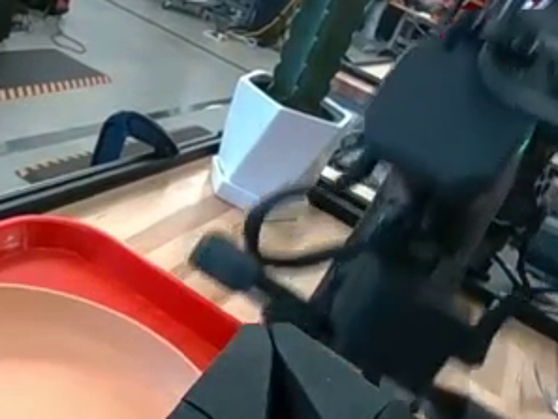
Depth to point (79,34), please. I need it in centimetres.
The depth is 422.3 centimetres.

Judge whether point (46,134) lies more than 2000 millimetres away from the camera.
Yes

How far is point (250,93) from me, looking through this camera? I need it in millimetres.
Roughly 709 millimetres from the viewpoint.

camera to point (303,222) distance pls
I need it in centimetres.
78.1 centimetres from the camera.

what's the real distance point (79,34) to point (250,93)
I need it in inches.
About 154.6 inches.

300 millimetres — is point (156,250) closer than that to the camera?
No

